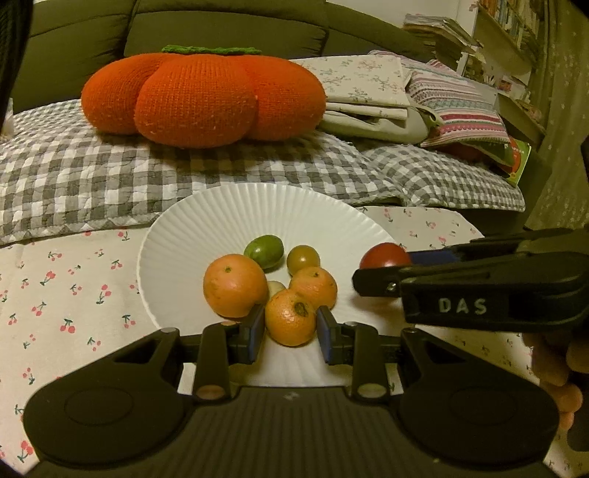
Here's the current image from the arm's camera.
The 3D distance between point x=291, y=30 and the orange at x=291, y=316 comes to 79 centimetres.
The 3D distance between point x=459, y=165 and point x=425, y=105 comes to 15 centimetres.
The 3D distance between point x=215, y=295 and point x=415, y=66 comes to 69 centimetres.
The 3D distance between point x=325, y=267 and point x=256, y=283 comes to 9 centimetres.
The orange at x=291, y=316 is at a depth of 14 centimetres.
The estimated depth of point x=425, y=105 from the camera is 50 centimetres.
